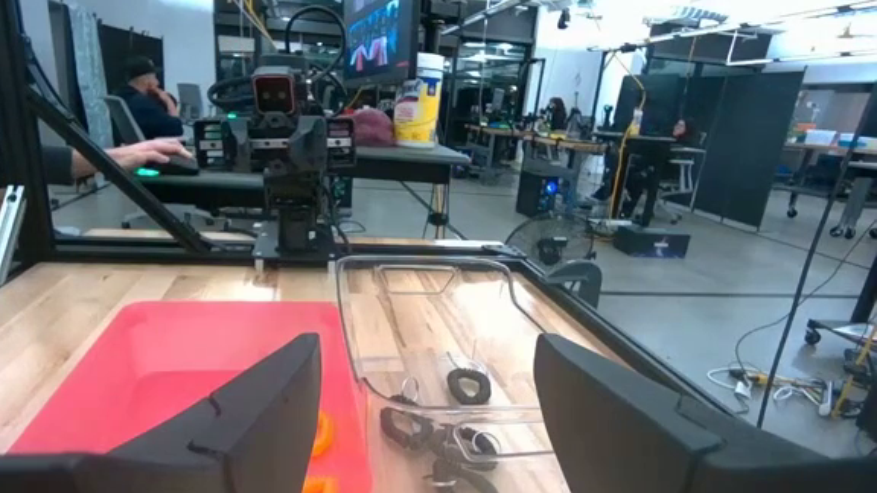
how far is the hand from the red tray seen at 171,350 at the finger tips
Answer in centimetres.
About 39.5 centimeters
Please estimate the fingertips' distance from the black spring keychain seen at 448,473. Answer in centimetres.
About 28.3 centimeters
